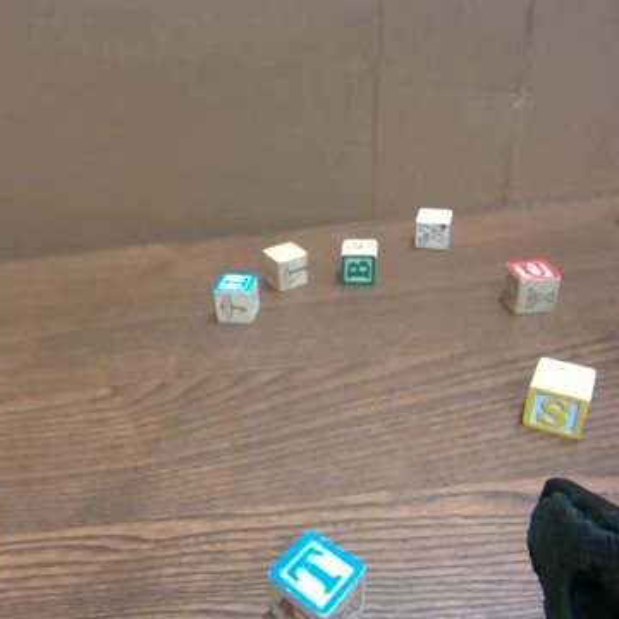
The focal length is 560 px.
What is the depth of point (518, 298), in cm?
42.6
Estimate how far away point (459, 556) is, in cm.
26.4
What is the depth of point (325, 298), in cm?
48.5
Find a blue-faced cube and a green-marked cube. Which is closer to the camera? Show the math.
Blue-faced cube: at (315, 576), depth ≈ 22.8 cm
Green-marked cube: at (358, 248), depth ≈ 49.4 cm
Comparison: 22.8 < 49.4
Closer: blue-faced cube
